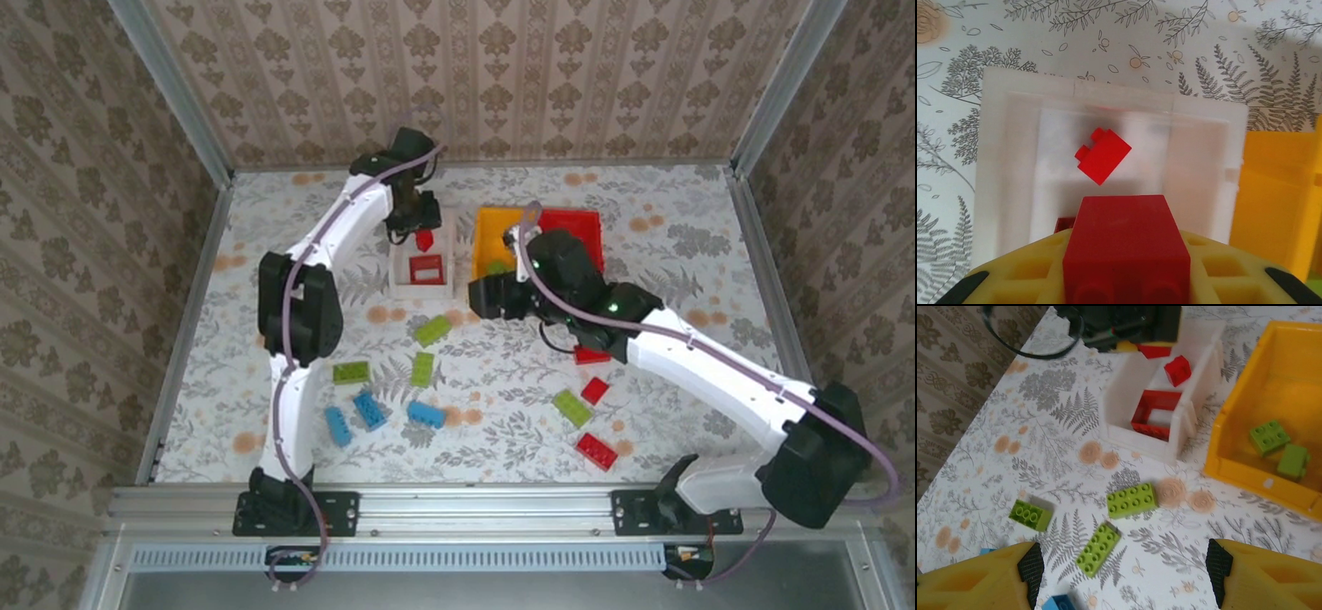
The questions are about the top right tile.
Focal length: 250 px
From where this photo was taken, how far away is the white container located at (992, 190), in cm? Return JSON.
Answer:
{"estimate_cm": 10.5}
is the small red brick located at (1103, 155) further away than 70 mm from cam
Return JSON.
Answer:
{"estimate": true}
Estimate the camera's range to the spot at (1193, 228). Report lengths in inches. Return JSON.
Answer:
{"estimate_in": 5.5}
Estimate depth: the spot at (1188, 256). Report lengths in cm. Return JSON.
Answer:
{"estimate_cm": 6.4}
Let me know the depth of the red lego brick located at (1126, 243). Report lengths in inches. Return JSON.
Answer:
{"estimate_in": 2.8}
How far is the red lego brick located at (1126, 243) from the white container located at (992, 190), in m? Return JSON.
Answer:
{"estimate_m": 0.066}
